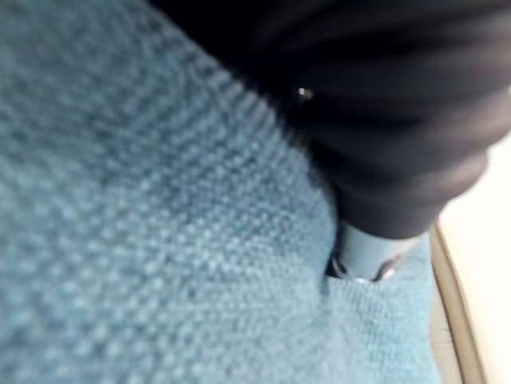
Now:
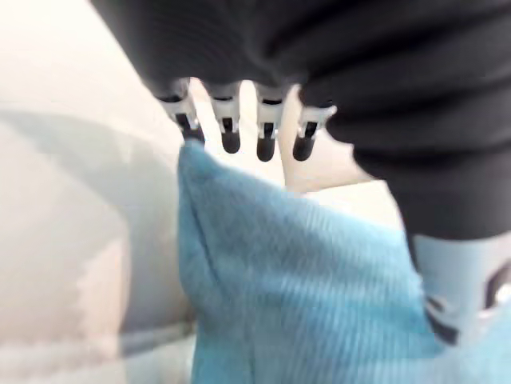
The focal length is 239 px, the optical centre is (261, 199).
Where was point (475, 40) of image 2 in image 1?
on the gripper
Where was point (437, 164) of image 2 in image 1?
on the gripper
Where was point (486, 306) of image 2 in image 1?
moved
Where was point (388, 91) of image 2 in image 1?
on the gripper
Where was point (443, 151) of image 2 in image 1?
on the gripper
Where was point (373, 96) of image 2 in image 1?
on the gripper
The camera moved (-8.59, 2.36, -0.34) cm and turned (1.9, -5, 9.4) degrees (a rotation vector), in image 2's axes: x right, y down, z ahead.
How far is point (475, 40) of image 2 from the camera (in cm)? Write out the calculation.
Same point in image 1: it moves with the camera, so can't triangulate
Depth: about 3.8 cm
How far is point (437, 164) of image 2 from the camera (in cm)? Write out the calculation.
Same point in image 1: it moves with the camera, so can't triangulate
Depth: about 5.1 cm
